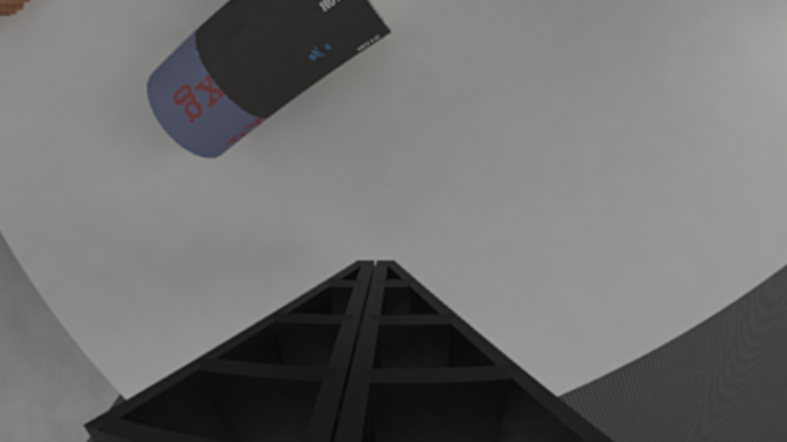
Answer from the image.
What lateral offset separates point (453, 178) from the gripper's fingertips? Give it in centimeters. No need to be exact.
right 2 centimeters
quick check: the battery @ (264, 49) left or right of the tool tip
left
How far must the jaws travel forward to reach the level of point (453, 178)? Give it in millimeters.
22 millimeters
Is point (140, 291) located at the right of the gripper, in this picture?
no
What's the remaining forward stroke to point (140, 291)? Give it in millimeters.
27 millimeters
